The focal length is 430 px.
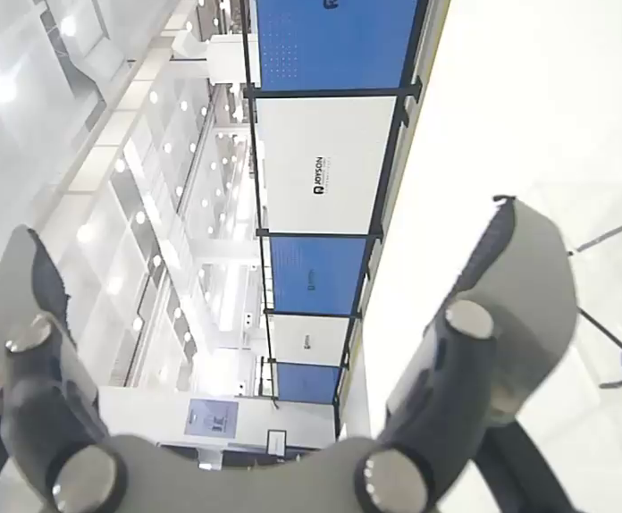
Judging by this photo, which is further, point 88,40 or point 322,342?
point 88,40

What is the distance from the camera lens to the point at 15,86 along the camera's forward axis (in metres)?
5.340

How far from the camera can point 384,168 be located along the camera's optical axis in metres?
3.064

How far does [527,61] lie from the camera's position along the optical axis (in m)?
0.281

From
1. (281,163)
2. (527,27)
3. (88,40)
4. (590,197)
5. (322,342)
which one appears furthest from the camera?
(88,40)

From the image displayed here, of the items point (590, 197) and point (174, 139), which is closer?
point (590, 197)

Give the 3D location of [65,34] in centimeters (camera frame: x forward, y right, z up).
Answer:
(598.8, -419.0, 382.2)

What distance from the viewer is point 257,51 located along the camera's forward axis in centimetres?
232.6

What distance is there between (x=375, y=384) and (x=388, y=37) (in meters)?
2.153

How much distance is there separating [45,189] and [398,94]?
643.9 cm

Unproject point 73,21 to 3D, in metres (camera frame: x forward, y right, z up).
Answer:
(6.065, -4.105, 4.094)

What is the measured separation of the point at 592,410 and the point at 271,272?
3.819m

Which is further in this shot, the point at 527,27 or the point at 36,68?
the point at 36,68

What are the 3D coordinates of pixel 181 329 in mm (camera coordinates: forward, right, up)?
(7743, -2497, -1379)

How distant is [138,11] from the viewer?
754.1 cm

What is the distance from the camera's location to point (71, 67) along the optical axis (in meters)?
6.350

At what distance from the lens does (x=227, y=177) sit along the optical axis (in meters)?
7.817

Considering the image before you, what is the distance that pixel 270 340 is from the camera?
16.729 feet

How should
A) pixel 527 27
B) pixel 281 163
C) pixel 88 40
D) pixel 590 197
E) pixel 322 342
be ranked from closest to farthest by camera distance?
pixel 590 197 → pixel 527 27 → pixel 281 163 → pixel 322 342 → pixel 88 40

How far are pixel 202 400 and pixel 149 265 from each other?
2807 millimetres

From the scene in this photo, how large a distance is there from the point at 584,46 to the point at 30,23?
7.584 metres

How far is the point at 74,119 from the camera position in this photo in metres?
6.606

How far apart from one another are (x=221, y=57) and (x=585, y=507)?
27.058 ft
